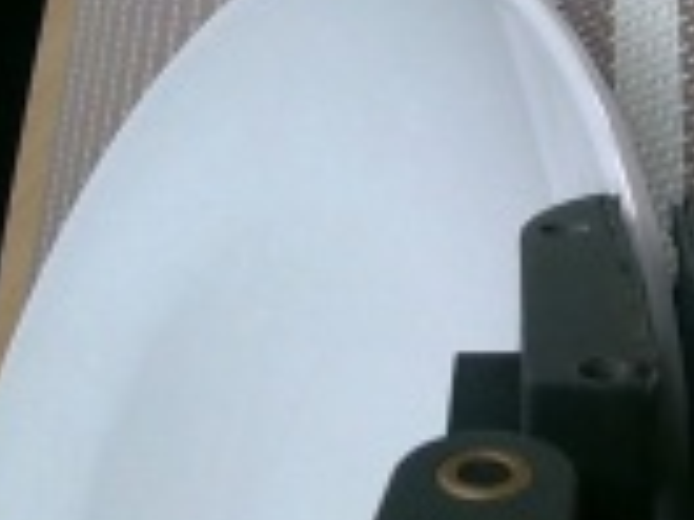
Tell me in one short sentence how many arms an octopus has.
An octopus has eight arms.

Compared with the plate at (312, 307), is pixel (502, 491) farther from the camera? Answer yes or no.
No.

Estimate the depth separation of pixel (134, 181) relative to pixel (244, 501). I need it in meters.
The gap is 0.042 m.

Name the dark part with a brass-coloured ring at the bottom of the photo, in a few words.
Part of the gripper

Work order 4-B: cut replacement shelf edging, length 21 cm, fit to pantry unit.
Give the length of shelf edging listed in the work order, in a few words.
21 cm

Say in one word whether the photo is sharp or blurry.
Blurry

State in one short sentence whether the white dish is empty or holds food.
The visible part of the white dish is empty.

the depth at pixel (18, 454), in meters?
It's roughly 0.254 m from the lens.

